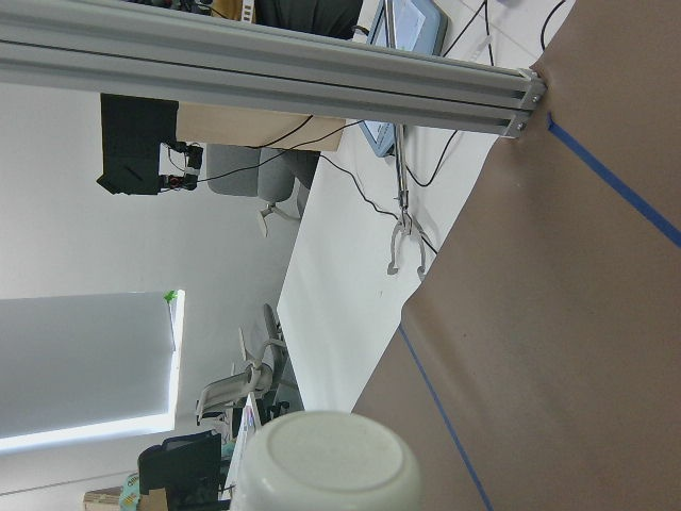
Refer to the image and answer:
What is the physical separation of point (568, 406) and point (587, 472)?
0.206 ft

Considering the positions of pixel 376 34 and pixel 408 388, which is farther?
pixel 376 34

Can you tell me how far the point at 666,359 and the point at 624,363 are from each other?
0.130 feet

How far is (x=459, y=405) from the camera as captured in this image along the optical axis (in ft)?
2.174

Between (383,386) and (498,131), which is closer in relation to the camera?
(498,131)

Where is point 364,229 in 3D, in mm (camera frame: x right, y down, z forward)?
(52, -56, 1133)

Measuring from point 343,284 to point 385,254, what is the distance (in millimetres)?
230

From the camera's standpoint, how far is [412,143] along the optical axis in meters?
0.943

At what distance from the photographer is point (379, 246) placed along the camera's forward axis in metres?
1.070

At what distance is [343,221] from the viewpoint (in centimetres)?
123.6

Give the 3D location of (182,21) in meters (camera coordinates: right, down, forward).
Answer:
(-0.117, -0.170, 0.361)

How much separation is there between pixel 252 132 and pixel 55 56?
0.826 metres

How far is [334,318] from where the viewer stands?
4.256ft

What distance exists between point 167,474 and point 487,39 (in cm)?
190.2

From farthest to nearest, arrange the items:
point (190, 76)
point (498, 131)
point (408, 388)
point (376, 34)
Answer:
point (376, 34) → point (408, 388) → point (498, 131) → point (190, 76)

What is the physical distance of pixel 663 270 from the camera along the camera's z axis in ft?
1.340

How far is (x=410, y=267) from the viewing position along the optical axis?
3.149 feet

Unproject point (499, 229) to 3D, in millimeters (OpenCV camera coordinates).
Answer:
(187, -29, 583)

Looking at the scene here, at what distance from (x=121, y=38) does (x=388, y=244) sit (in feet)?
2.422

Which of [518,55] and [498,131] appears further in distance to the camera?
[518,55]

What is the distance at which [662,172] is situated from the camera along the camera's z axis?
407 millimetres

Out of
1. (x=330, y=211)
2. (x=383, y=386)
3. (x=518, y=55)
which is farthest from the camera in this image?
(x=330, y=211)

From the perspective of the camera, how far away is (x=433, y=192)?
88.1cm
